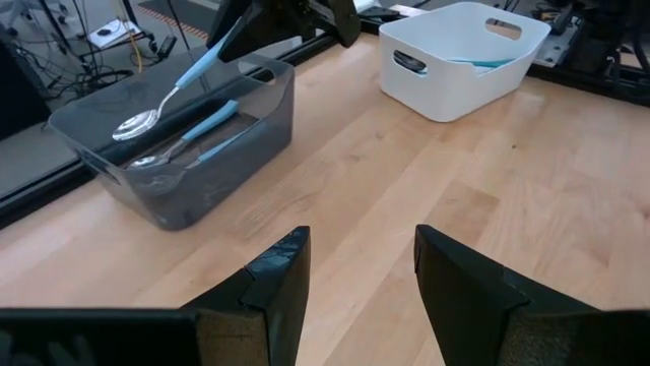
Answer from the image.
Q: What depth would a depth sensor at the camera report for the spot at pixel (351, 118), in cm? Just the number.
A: 42.0
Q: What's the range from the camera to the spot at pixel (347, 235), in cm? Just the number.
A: 28.9
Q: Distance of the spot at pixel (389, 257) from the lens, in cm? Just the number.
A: 27.2
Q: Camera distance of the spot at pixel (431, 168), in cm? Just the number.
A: 35.0
